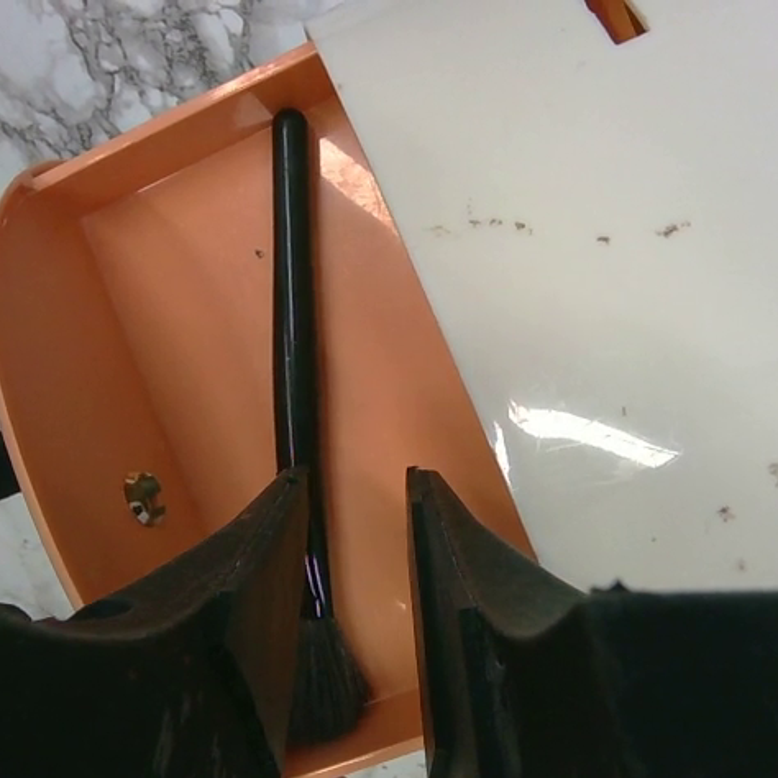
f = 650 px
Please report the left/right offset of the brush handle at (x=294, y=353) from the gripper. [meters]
left: 0.021
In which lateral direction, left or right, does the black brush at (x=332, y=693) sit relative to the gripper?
left
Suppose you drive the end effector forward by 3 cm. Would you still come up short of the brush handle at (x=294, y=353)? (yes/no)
yes
